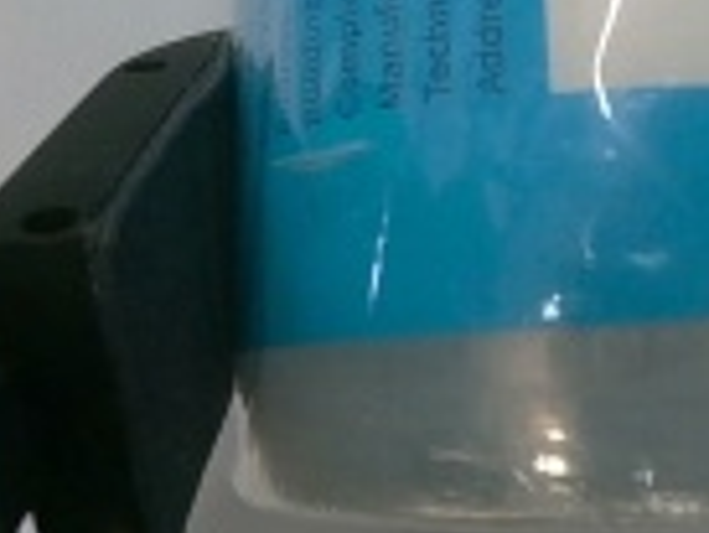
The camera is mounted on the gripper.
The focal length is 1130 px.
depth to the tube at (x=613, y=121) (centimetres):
8
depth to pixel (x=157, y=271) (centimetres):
8
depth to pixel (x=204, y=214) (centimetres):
9
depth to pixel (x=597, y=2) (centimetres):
8
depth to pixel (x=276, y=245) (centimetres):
9
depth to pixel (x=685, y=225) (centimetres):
8
